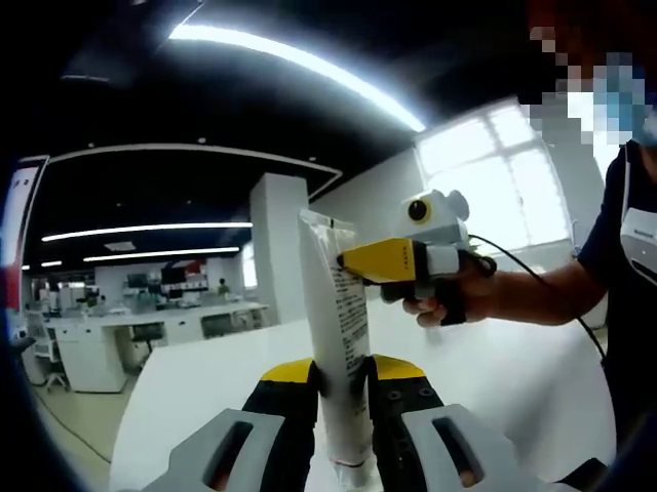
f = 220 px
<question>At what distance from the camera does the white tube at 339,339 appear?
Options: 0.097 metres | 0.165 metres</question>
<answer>0.097 metres</answer>
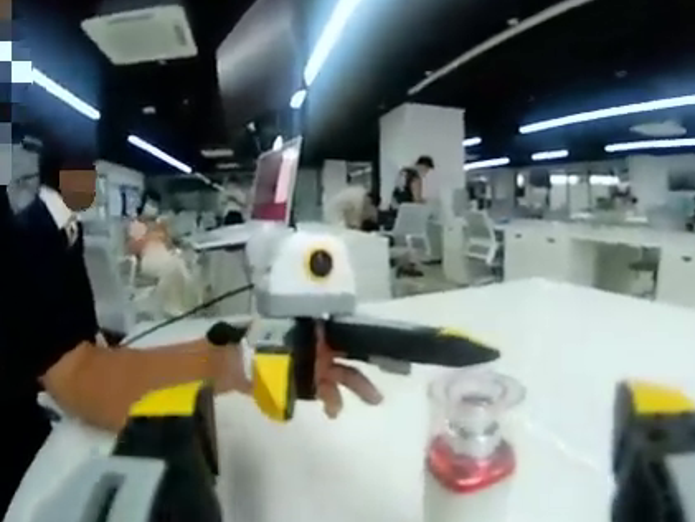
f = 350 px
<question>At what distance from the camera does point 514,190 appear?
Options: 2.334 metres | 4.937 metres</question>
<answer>4.937 metres</answer>
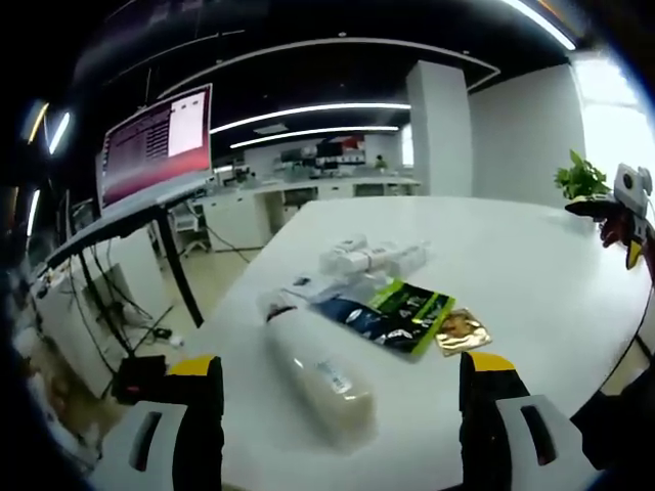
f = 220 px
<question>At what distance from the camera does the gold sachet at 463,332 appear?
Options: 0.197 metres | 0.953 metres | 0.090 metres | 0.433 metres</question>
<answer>0.197 metres</answer>
